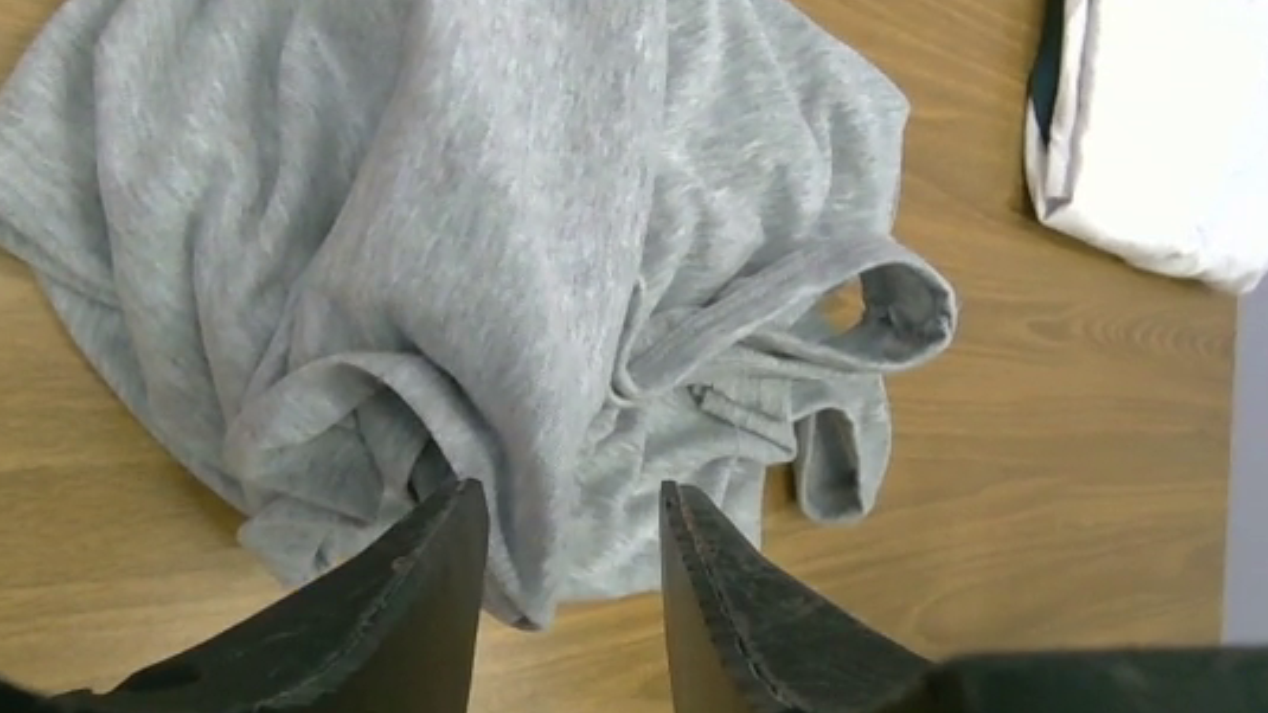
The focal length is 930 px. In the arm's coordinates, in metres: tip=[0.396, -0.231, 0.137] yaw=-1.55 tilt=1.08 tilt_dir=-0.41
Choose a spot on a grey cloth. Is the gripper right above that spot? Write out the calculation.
Grey cloth: pixel (420, 166)
Spot straight below the gripper: (362, 481)
Offset right in the image ≈ 0.005 m
Offset up in the image ≈ 0.071 m
Image right, in the arm's axes = (cos(yaw), sin(yaw)) = (cos(-1.55), sin(-1.55)) = (0.021, -1.000)
Image up, in the arm's axes = (-sin(yaw), cos(yaw)) = (1.000, 0.021)
Move = offset right * image right + offset up * image up = 0.005 * (0.021, -1.000) + 0.071 * (1.000, 0.021) = (0.071, -0.004) m
New position = tip + move = (0.396, -0.231) + (0.071, -0.004) = (0.467, -0.235) m
Length of the move = sqrt(0.071^2 + (-0.004)^2) = 0.071 m
Lined up (within 0.02 m)? 0.071 >= 0.02, so no
